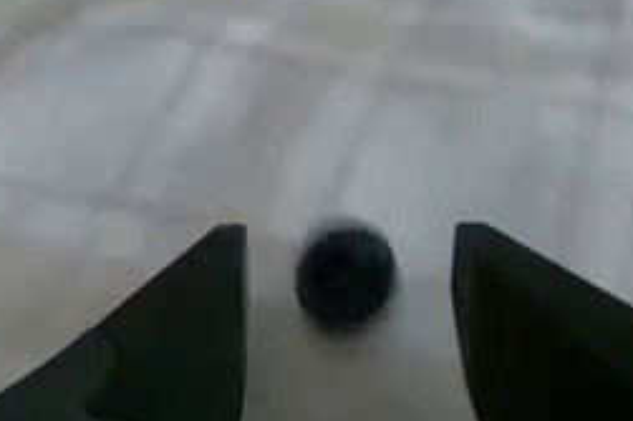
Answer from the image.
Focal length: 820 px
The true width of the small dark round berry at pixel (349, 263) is 0.015 meters.
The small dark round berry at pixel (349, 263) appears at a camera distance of 0.117 meters.
